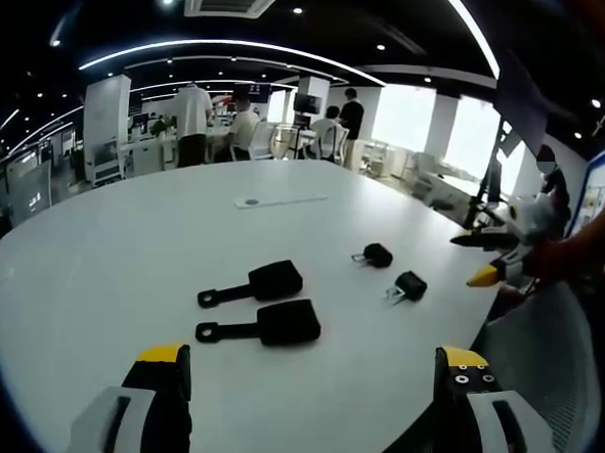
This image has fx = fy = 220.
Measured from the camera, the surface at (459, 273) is 16.2in away.
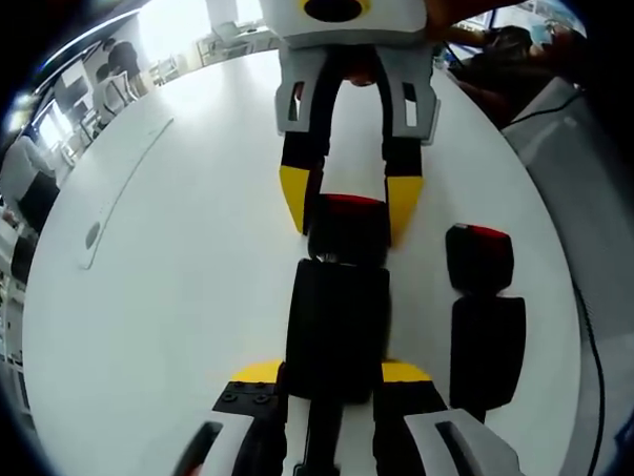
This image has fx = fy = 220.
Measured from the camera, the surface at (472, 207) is 6.6in away.
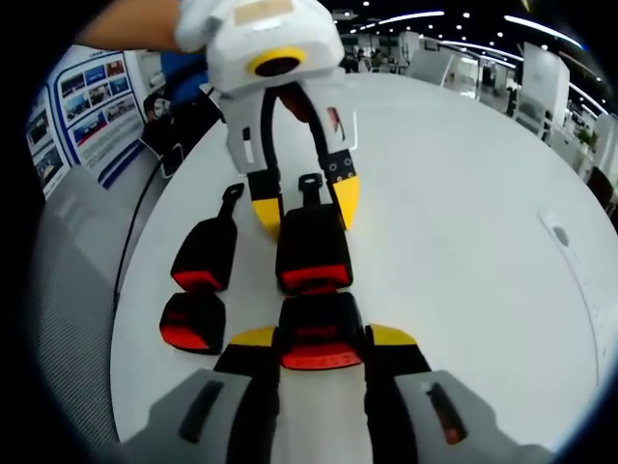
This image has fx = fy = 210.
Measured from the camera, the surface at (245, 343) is 3.3in away.
